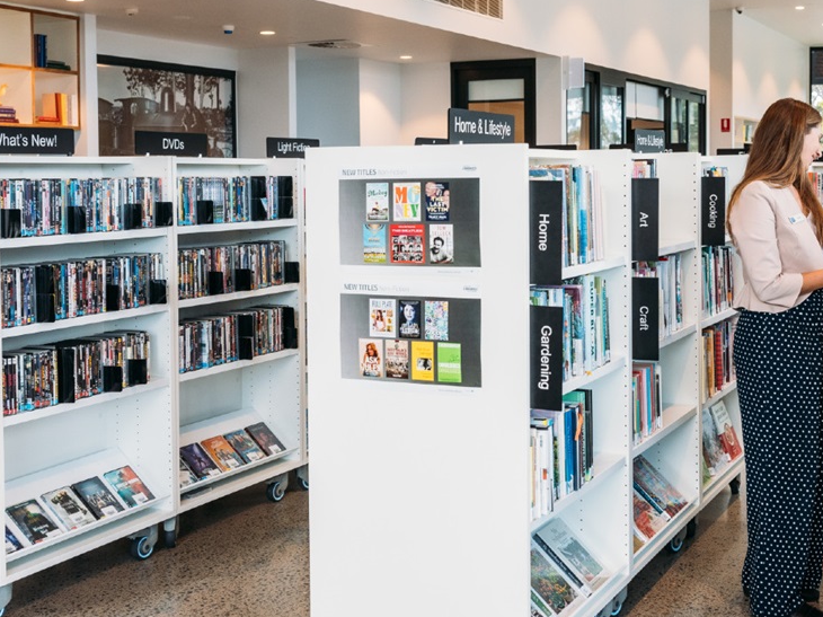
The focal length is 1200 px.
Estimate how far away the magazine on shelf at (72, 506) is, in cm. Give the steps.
Endpoints: (53, 490), (84, 525)
True size: about 17.6 cm
Apparent size = sqrt((84 - 53)^2 + (525 - 490)^2) = 47 px
Depth = focal length * true size / apparent size = 1200 * 17.6 / 47 = 449.4 cm
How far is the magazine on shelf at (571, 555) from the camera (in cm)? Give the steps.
Endpoints: (544, 524), (598, 588)
True size: about 27.3 cm
Apparent size = sqrt((598 - 544)^2 + (588 - 524)^2) = 84 px
Depth = focal length * true size / apparent size = 1200 * 27.3 / 84 = 390.0 cm
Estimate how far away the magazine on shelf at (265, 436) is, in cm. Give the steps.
Endpoints: (253, 424), (278, 453)
True size: about 18.3 cm
Apparent size = sqrt((278 - 253)^2 + (453 - 424)^2) = 38 px
Depth = focal length * true size / apparent size = 1200 * 18.3 / 38 = 577.9 cm
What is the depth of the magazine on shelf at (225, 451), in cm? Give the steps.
Endpoints: (209, 438), (235, 468)
True size: about 18.1 cm
Apparent size = sqrt((235 - 209)^2 + (468 - 438)^2) = 40 px
Depth = focal length * true size / apparent size = 1200 * 18.1 / 40 = 543.0 cm
